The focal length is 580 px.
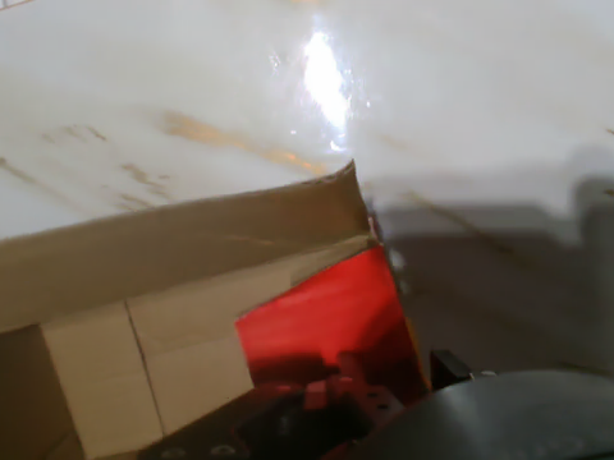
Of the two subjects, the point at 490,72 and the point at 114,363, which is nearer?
the point at 490,72

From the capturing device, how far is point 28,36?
35.2 centimetres

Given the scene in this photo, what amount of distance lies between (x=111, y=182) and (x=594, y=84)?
29.3 centimetres

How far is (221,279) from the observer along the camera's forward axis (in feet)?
1.163

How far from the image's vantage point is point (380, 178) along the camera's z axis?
350 millimetres

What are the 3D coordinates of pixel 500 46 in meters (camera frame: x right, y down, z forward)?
(0.112, -0.106, 0.337)

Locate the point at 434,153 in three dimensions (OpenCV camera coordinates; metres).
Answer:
(0.076, -0.045, 0.347)

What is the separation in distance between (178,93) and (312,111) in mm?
82

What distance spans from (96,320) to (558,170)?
0.972 ft

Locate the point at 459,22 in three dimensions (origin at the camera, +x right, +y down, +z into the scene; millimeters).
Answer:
(88, -120, 336)

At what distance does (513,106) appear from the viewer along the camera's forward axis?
1.117 ft

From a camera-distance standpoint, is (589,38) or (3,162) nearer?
(589,38)

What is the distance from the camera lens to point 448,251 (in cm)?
35.4

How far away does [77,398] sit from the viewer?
36.9cm

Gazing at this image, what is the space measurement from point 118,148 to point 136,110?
0.086 feet

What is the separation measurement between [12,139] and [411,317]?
0.895ft

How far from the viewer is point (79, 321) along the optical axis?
366 mm

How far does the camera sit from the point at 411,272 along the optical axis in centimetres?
35.7

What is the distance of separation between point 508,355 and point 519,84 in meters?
0.163

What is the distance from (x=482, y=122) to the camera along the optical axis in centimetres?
34.2

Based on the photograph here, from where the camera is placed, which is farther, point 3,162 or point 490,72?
point 3,162
